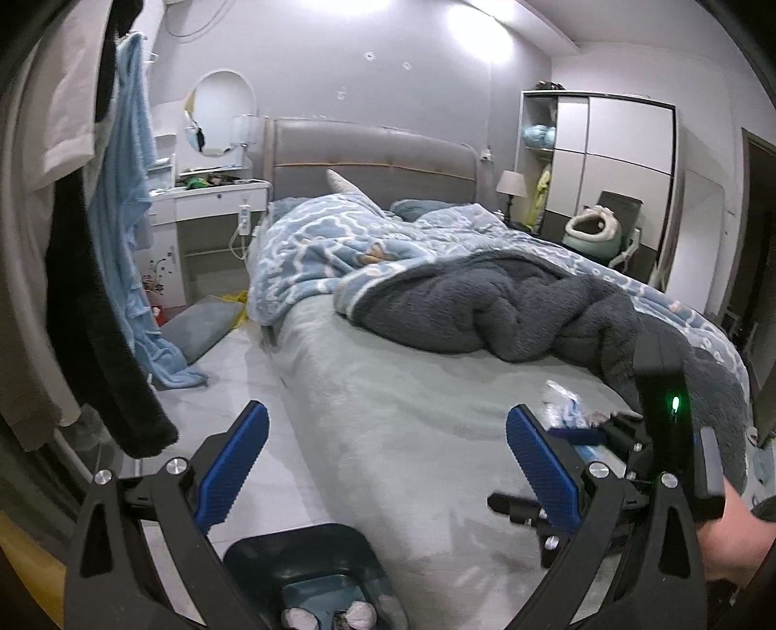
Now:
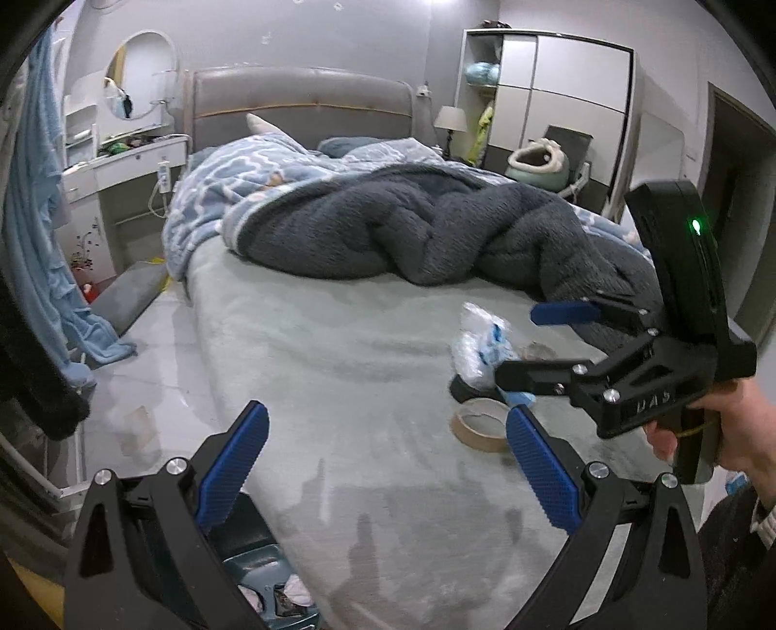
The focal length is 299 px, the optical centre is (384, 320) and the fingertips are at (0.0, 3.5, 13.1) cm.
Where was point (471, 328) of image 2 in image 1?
[553, 401]
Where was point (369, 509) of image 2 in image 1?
[474, 548]
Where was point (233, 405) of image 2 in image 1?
[363, 452]
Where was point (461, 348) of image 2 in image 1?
[547, 417]
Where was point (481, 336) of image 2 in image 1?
[563, 408]
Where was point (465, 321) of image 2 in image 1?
[546, 395]
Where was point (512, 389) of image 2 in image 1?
[578, 444]
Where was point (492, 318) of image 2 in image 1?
[567, 393]
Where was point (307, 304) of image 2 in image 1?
[422, 373]
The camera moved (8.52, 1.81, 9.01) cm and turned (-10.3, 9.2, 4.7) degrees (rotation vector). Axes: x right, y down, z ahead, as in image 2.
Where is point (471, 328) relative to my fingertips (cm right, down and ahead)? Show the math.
Match in image 1: (553, 401)
Lens distortion: too large to triangulate
Depth ≈ 32.6 cm
Right of the camera ≈ 9.8 cm
Down from the camera ≈ 0.9 cm
Offset = (right, down, depth) − fingertips = (9.8, 0.9, 32.6) − (0.0, 3.5, 13.1) = (9.8, -2.6, 19.5) cm
Between the fingers? no
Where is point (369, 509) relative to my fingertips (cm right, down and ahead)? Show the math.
Match in image 1: (474, 548)
Lens distortion: too large to triangulate
Depth ≈ 17.7 cm
Right of the camera ≈ -1.0 cm
Down from the camera ≈ 13.1 cm
Offset = (right, down, depth) − fingertips = (-1.0, 13.1, 17.7) − (0.0, 3.5, 13.1) = (-1.0, 9.6, 4.6) cm
Between the fingers? no
